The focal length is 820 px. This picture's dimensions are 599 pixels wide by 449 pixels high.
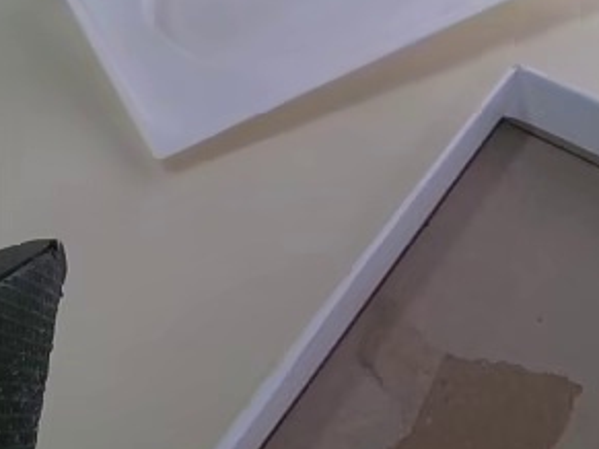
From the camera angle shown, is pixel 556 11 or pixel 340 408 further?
pixel 556 11

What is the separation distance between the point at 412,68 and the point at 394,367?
3.83 inches

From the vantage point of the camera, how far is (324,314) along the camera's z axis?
7.34 inches

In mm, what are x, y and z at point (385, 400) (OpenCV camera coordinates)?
(19, 40, 184)

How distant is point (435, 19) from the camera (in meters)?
0.251

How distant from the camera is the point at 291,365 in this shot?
180mm

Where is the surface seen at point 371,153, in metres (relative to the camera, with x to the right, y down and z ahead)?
(0.020, -0.020, 0.229)

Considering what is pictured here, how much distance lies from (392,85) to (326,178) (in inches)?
1.55

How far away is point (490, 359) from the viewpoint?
0.626 feet

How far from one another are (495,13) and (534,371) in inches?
4.68

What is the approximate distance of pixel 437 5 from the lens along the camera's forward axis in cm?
25.5

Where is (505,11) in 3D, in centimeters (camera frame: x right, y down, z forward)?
(6.4, -6.7, 25.4)

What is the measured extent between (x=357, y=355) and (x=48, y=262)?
108mm

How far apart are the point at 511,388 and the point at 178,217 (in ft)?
0.308

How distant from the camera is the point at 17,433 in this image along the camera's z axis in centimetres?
8.2

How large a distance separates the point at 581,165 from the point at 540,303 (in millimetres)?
47

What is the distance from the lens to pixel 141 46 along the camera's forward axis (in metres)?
0.239

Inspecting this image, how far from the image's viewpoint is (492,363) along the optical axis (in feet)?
0.625

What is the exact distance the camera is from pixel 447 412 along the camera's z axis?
0.601 feet
